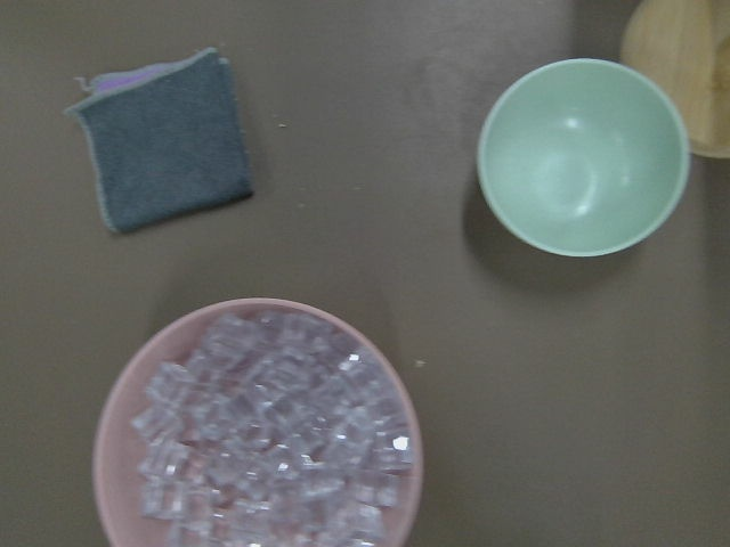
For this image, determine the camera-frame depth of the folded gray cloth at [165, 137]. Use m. Around 0.431 m.
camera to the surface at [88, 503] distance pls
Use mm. Depth: 421 mm.
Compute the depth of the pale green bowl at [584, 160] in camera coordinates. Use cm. About 39.7 cm.
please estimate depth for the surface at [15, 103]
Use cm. Its depth is about 45.2 cm.
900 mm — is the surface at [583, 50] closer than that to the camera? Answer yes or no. yes
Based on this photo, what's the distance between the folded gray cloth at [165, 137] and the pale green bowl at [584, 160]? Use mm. roughly 331 mm
